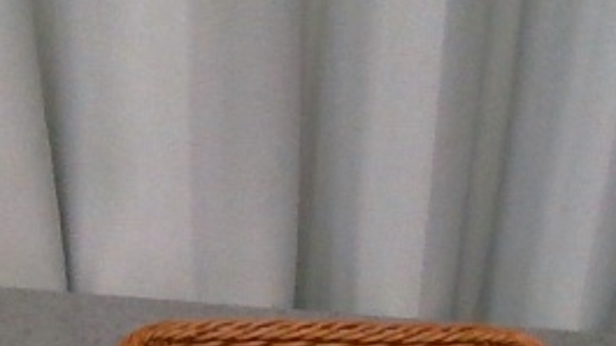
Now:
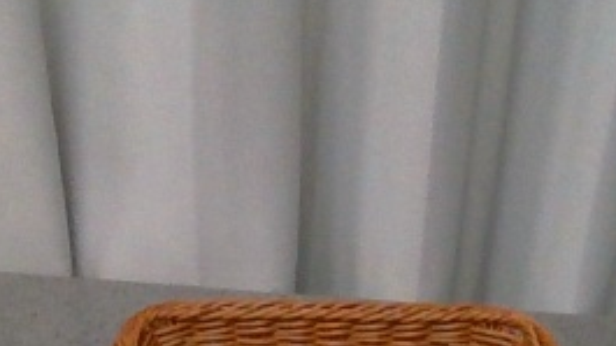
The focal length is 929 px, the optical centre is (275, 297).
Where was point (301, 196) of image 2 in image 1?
[299, 210]
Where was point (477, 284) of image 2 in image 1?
[479, 302]
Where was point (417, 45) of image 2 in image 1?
[418, 58]
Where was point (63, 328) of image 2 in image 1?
[57, 345]
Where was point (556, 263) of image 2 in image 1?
[559, 279]
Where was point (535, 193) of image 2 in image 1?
[538, 208]
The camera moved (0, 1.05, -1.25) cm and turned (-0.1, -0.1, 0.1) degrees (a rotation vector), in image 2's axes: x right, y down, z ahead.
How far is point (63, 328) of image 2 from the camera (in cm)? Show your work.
In image 1: (57, 345)
Lens distortion: small
Corrected for the turn = (57, 345) rotated by (0.1, 0.1, -0.1) degrees = (59, 344)
Disparity in y = 344 - 328 = 16 px
Pixels from centre = 344 - 297 = 47 px
Depth = (focal length * move down - pixels from centre * move ahead) / disparity = (929 * 1.05 - 47 * (-1.25)) / 16 = (975.45 - (-58.75)) / 16 = 1034.2 / 16 = 64.6 cm
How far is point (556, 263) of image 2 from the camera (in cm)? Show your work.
In image 1: (559, 279)
Lens distortion: small
Corrected for the turn = (559, 279) rotated by (0.1, 0.1, -0.1) degrees = (561, 277)
Disparity in y = 277 - 263 = 14 px
Pixels from centre = 277 - 297 = -20 px
Depth = (focal length * move down - pixels from centre * move ahead) / disparity = (929 * 1.05 - (-20) * (-1.25)) / 14 = (975.45 - 25) / 14 = 950.45 / 14 = 67.9 cm
